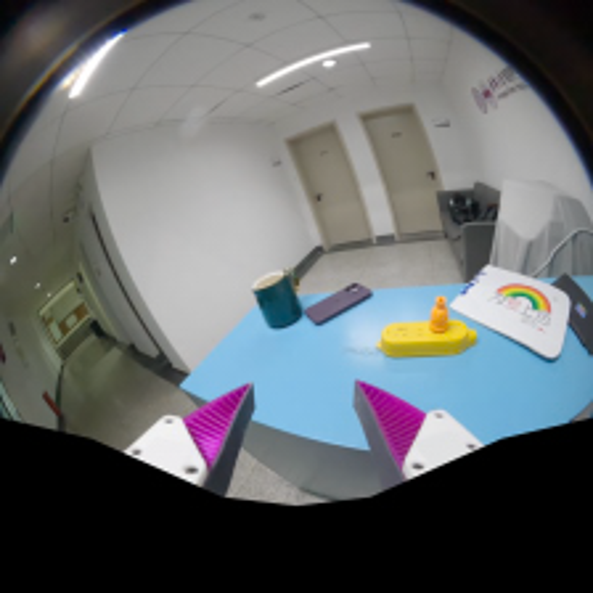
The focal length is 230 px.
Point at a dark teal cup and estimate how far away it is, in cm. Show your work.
Pixel: (276, 300)
Endpoints: (270, 273), (285, 327)
Size in pixels = sqrt((285 - 270)^2 + (327 - 273)^2) = 56 px
Actual size: about 13.4 cm
Depth = focal length * actual size / size in pixels = 230 * 13.4 / 56 = 55.0 cm
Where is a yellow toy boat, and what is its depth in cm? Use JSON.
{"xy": [424, 334], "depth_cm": 32.9}
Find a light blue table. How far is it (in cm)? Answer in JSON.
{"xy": [319, 366], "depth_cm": 40.3}
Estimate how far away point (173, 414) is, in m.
1.520
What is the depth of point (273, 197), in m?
3.081
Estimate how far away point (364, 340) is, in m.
0.424
